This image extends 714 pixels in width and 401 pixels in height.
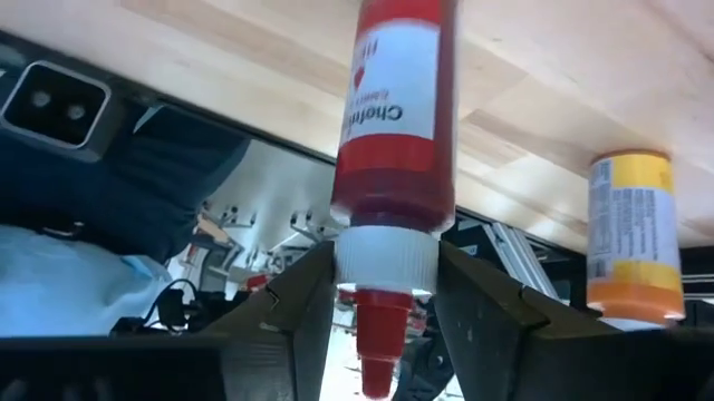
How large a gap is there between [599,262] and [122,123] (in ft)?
0.94

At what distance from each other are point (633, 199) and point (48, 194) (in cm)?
69.3

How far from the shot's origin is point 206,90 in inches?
8.45

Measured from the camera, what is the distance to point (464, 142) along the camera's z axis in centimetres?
20.4

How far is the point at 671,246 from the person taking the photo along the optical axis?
6.28 inches

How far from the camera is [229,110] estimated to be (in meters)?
0.23

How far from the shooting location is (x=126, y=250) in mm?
620

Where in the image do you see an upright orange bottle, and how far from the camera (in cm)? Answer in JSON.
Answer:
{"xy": [632, 241], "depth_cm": 16.2}

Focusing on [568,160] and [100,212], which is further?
[100,212]

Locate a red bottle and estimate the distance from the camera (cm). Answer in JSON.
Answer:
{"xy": [397, 145], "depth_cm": 9.4}

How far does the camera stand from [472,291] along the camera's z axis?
8.2 centimetres

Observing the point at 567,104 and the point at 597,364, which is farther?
the point at 567,104

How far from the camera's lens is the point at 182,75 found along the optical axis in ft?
0.67

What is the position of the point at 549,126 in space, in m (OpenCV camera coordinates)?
(0.094, -0.035, 0.175)

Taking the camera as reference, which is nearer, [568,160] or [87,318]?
[568,160]

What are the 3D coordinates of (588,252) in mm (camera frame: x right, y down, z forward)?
(117, 27, 180)

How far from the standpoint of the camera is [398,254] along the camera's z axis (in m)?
0.09

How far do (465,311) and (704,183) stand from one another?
190mm

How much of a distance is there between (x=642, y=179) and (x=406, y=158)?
14.5cm
